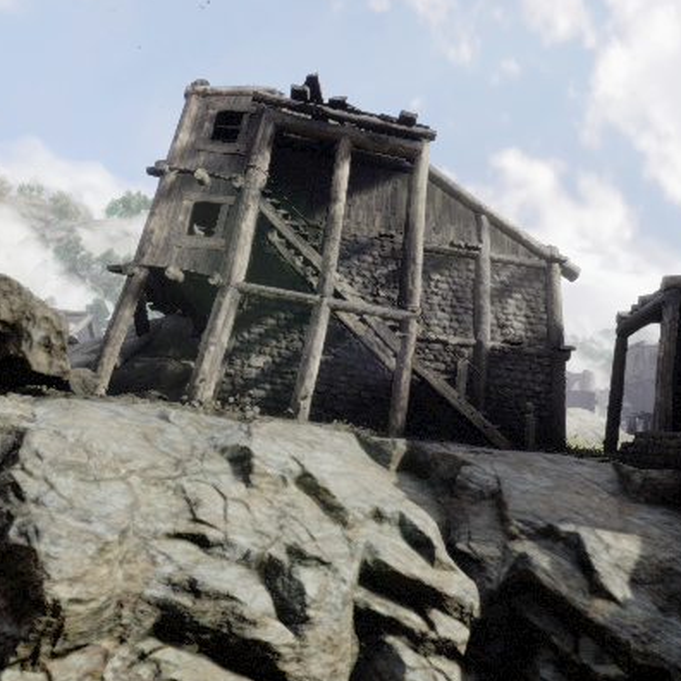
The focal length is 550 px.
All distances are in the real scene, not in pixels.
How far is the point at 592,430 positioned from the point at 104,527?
71.7ft

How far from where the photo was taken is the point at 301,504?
9322 millimetres

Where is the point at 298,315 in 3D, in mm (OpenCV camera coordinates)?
(-1150, -838, 16318)

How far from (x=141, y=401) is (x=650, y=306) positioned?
14034mm

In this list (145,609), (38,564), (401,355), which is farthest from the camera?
(401,355)

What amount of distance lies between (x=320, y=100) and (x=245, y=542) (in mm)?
11550

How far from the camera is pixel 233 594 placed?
7.87 meters

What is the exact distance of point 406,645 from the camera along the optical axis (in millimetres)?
8848

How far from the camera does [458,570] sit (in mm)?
9622

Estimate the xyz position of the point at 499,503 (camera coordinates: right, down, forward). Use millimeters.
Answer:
(3059, 2988, 10684)

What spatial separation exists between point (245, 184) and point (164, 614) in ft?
33.6

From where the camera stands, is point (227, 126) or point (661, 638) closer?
point (661, 638)

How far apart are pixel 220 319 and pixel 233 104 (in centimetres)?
620

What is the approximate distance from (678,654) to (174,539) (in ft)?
23.2

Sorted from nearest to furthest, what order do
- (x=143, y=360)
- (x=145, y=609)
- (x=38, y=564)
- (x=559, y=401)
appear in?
(x=38, y=564) → (x=145, y=609) → (x=143, y=360) → (x=559, y=401)

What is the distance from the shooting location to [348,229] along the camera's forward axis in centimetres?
1687

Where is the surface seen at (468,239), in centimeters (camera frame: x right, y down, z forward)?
(419, -332, 1721)

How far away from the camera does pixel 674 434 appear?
35.9ft

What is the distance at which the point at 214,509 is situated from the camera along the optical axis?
28.3 ft

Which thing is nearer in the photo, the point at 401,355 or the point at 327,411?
the point at 401,355

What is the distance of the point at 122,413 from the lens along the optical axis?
994cm

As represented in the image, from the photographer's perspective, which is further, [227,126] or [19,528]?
[227,126]

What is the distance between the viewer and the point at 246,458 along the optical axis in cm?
955
